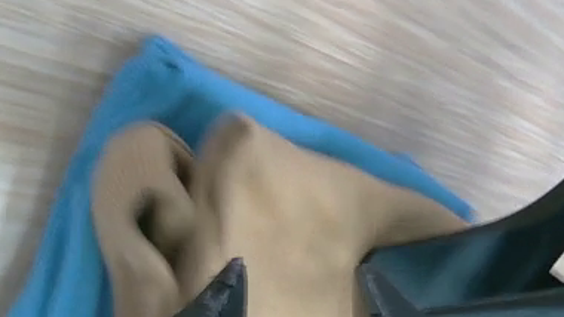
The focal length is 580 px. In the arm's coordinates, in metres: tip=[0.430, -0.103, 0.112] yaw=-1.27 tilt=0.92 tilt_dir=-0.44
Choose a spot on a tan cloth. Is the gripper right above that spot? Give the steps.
Tan cloth: at (260, 199)
Where the gripper would land: (205, 232)
Offset right in the image ≈ 0.021 m
Offset up in the image ≈ 0.007 m
Image right, in the arm's axes = (cos(yaw), sin(yaw)) = (cos(-1.27), sin(-1.27)) = (0.296, -0.955)
Image up, in the arm's axes = (-sin(yaw), cos(yaw)) = (0.955, 0.296)
Move = offset right × image right + offset up × image up = 0.021 × (0.296, -0.955) + 0.007 × (0.955, 0.296) = (0.013, -0.018) m
Target = tip + move = (0.430, -0.103) + (0.013, -0.018) = (0.443, -0.121) m
Length of the move = √(0.013² + (-0.018)²) = 0.022 m
Lined up (within 0.02 m)? 0.022 ≥ 0.02, so no
